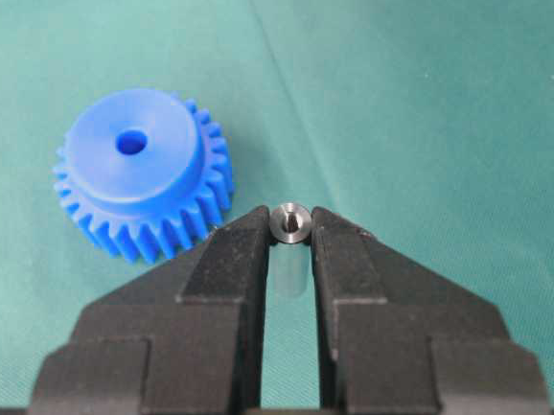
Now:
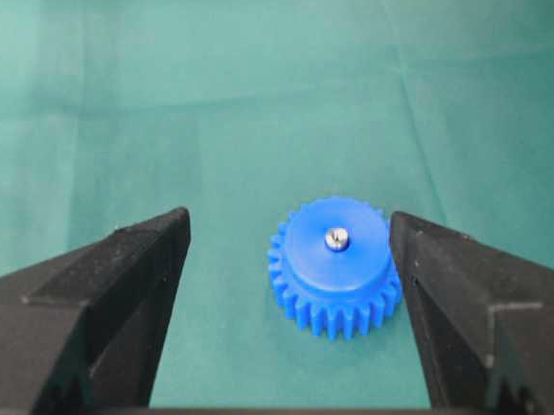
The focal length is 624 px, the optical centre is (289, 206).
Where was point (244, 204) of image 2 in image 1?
[41, 118]
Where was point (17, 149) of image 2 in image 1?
out of view
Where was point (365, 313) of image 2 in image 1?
[177, 224]
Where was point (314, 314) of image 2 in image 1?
[113, 235]
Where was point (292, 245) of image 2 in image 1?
[74, 153]
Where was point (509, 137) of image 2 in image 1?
[352, 4]
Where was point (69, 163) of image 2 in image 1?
out of view
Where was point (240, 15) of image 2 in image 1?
out of view
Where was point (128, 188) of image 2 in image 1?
out of view
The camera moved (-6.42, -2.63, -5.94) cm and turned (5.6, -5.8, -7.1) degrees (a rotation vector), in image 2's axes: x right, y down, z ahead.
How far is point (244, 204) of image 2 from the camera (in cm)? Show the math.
In image 1: (41, 118)
Lens distortion: small
With the camera's turn undone = (41, 118) rotated by (-5.6, 5.8, 7.1) degrees = (122, 157)
Shift in x = 122 - 244 = -122 px
Pixels from centre = 122 - 289 = -167 px
Depth = (focal length * move right - pixels from centre * move ahead) / shift = (624 * (-6.42) - (-167) * (-5.94)) / (-122) = (-4006.08 - 991.98) / (-122) = -4998.06 / (-122) = 41.0 cm
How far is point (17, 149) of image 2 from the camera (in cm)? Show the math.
In image 1: out of view, so can't triangulate
Depth by eye ~ 44.5 cm
